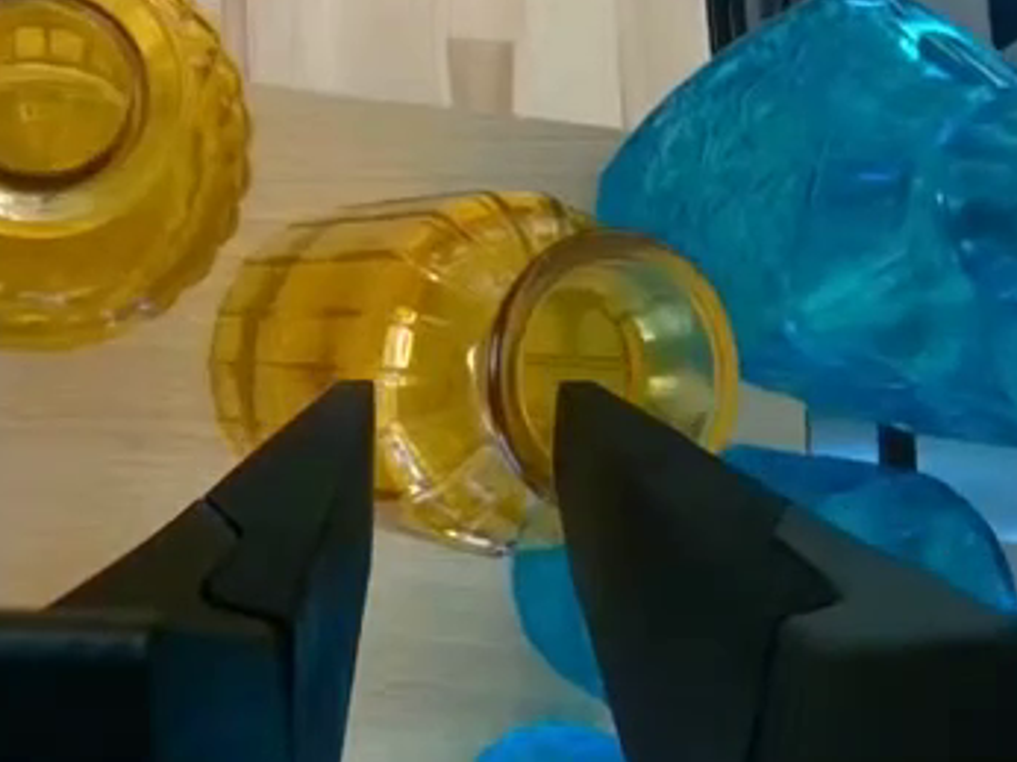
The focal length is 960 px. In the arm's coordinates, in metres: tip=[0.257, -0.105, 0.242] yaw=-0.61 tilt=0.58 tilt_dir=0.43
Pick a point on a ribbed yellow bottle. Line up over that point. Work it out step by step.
Ribbed yellow bottle: at (457, 375)
Where the gripper would land: (468, 423)
Offset right in the picture ≈ 0.000 m
Offset up in the picture ≈ 0.006 m
Picture right, in the arm's axes = (cos(yaw), sin(yaw)) = (cos(-0.61), sin(-0.61)) = (0.820, -0.573)
Picture up, in the arm's axes = (-sin(yaw), cos(yaw)) = (0.573, 0.820)
Move = offset right * picture right + offset up * picture up = 0.000 * (0.820, -0.573) + 0.006 * (0.573, 0.820) = (0.003, 0.005) m
Goal = tip + move = (0.257, -0.105) + (0.003, 0.005) = (0.260, -0.100) m
Distance to move = sqrt(0.003^2 + 0.005^2) = 0.006 m
Lined up already (within 0.02 m)? 0.006 < 0.02, so yes
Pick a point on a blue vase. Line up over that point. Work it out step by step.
Blue vase: at (930, 204)
Where the gripper would land: (468, 423)
Offset right in the picture ≈ 0.083 m
Offset up in the picture ≈ 0.033 m
Picture right, in the arm's axes = (cos(yaw), sin(yaw)) = (cos(-0.61), sin(-0.61)) = (0.820, -0.573)
Picture up, in the arm's axes = (-sin(yaw), cos(yaw)) = (0.573, 0.820)
Move = offset right * picture right + offset up * picture up = 0.083 * (0.820, -0.573) + 0.033 * (0.573, 0.820) = (0.087, -0.020) m
Goal = tip + move = (0.257, -0.105) + (0.087, -0.020) = (0.344, -0.125) m
Distance to move = sqrt(0.087^2 + (-0.020)^2) = 0.089 m
Lined up already (within 0.02 m)? 0.089 >= 0.02, so no
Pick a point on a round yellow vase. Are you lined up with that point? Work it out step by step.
Round yellow vase: at (22, 130)
Where the gripper would land: (468, 423)
Offset right in the picture ≈ -0.052 m
Offset up in the picture ≈ 0.034 m
Picture right, in the arm's axes = (cos(yaw), sin(yaw)) = (cos(-0.61), sin(-0.61)) = (0.820, -0.573)
Picture up, in the arm's axes = (-sin(yaw), cos(yaw)) = (0.573, 0.820)
Move = offset right * picture right + offset up * picture up = -0.052 * (0.820, -0.573) + 0.034 * (0.573, 0.820) = (-0.023, 0.058) m
Goal = tip + move = (0.257, -0.105) + (-0.023, 0.058) = (0.234, -0.047) m
Distance to move = sqrt((-0.023)^2 + 0.058^2) = 0.062 m
Lined up (within 0.02 m)? 0.062 >= 0.02, so no
